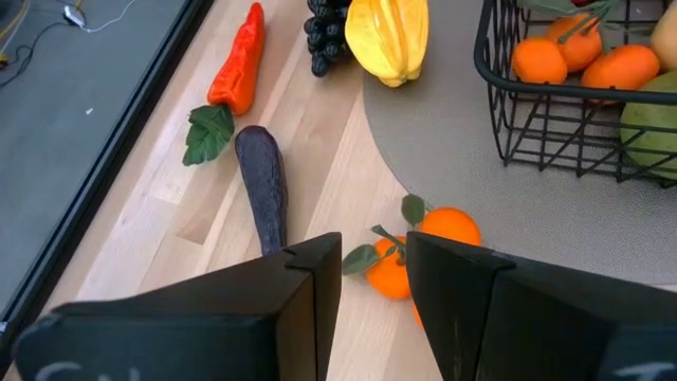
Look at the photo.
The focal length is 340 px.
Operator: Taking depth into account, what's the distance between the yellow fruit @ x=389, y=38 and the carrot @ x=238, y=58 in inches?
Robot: 6 inches
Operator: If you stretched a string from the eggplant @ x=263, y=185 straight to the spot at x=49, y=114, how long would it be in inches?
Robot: 81 inches
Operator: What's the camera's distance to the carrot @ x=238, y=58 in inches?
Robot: 14 inches
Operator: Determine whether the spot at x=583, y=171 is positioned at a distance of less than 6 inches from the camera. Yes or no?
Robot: no
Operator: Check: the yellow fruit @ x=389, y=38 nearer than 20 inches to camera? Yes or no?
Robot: yes
